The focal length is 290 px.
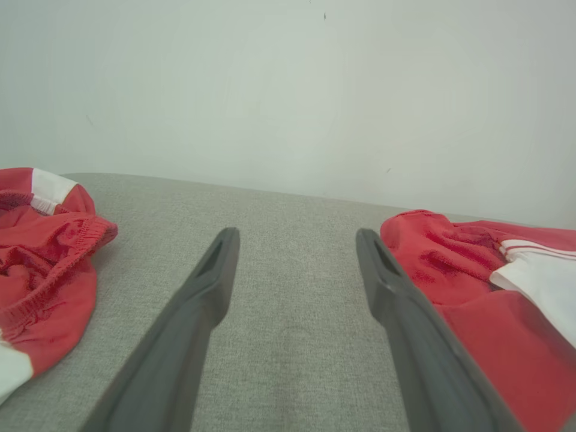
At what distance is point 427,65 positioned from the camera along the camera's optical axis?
513 millimetres

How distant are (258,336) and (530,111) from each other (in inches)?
26.68

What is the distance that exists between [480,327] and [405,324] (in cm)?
18.3

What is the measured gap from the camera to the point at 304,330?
207mm

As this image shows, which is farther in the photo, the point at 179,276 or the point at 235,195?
the point at 235,195

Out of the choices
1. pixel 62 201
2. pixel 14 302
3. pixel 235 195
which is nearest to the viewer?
pixel 14 302

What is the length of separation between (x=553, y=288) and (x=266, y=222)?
268 mm

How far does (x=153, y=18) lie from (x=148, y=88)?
11.0 cm

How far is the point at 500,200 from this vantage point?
63.8 cm

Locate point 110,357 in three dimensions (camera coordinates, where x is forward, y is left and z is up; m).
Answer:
(0.172, 0.111, -0.089)

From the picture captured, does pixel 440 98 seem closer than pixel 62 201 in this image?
No

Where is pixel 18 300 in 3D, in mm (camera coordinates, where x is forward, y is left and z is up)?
(172, 171, -53)

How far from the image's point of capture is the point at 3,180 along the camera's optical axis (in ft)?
0.82

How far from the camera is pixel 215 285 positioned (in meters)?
0.08

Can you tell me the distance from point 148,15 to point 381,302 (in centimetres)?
57.9

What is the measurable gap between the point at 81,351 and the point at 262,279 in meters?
0.13

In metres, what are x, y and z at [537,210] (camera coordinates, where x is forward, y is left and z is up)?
(0.652, -0.585, 0.014)

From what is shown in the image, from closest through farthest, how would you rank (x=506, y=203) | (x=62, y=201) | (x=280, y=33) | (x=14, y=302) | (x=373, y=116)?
(x=14, y=302), (x=62, y=201), (x=280, y=33), (x=373, y=116), (x=506, y=203)

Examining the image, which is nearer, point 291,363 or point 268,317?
point 291,363

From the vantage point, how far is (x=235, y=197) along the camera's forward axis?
1.264 feet

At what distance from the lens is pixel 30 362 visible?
15.1cm

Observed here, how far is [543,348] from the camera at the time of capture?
7.92 inches

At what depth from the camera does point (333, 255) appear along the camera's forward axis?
288 millimetres
